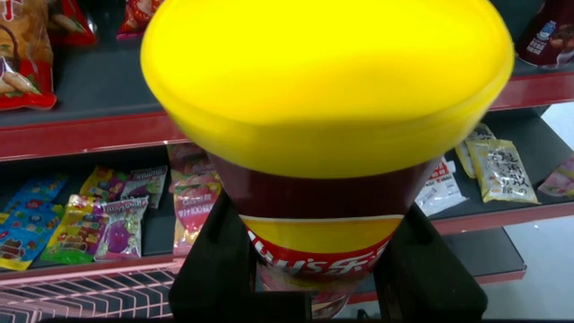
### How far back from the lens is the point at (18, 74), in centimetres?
33.1

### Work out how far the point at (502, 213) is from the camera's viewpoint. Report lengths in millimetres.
711

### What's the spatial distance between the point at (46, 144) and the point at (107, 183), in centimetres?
47.7

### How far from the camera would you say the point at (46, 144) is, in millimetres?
341

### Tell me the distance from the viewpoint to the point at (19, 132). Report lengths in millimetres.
333

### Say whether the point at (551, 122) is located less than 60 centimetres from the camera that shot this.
No

